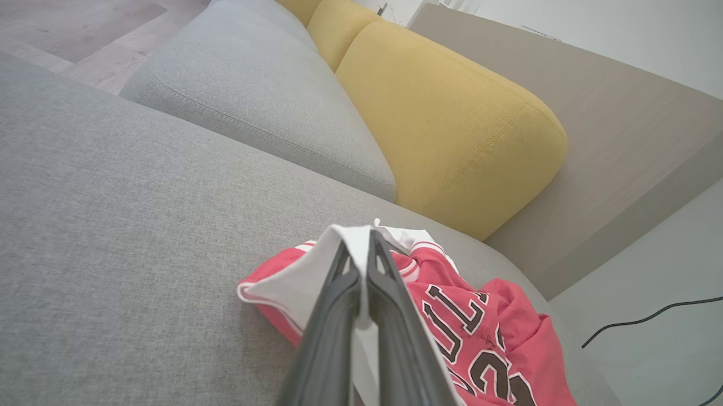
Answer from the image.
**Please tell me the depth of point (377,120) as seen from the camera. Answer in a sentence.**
Measured from the camera, point (377,120) is 937 mm away.

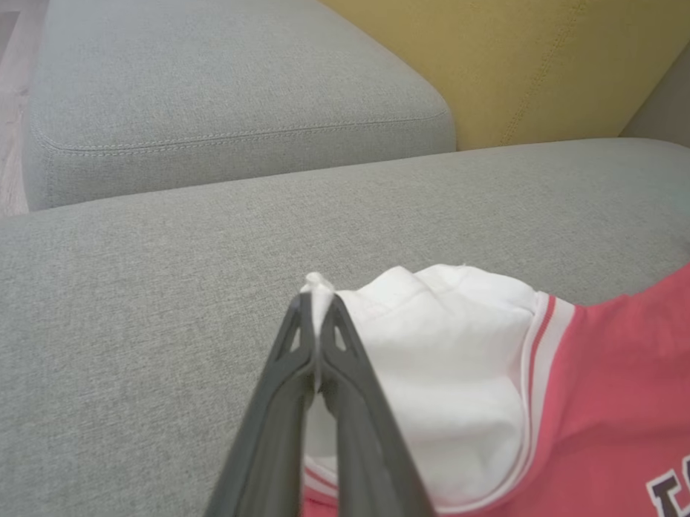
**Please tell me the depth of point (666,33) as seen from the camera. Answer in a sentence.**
Measured from the camera, point (666,33) is 506 mm away.

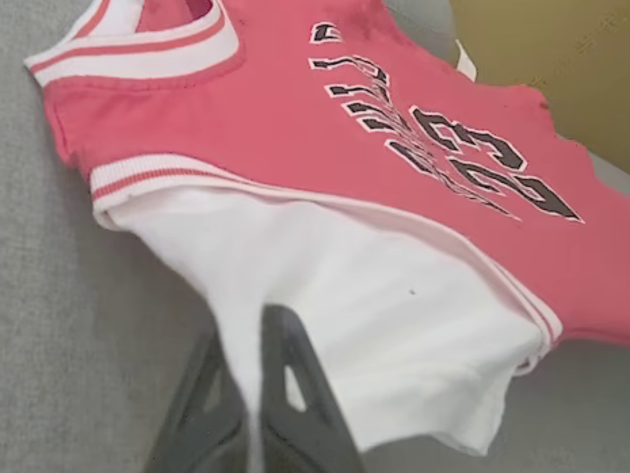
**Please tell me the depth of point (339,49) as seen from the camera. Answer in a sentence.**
Measured from the camera, point (339,49) is 371 mm away.

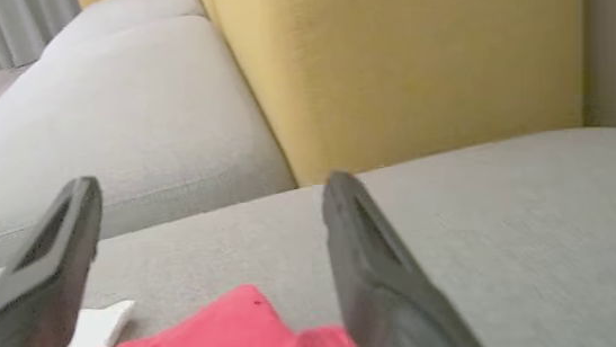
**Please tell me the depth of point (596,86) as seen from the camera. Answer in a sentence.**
Measured from the camera, point (596,86) is 645 mm away.

